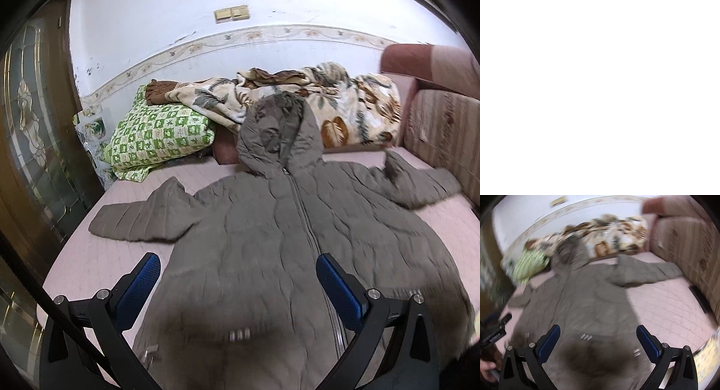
Next, the distance between point (254, 114) and point (264, 95). In millimetres, please. No need to be exact.
218

How far into the scene is point (122, 223), counting from the camera (millimetres)? No need to be exact.
441

Could you estimate how far the pink bed at pixel (90, 261) is from the camera (millimetres)? No need to be exact.
352

Say the depth of point (161, 53). In millimetres, please. No need to be exact.
686

Could you estimate how far point (370, 88) is from the camera (millimetres)? No need to be exact.
573

distance camera point (332, 283)
In millimetres, please. No need to be exact.
83

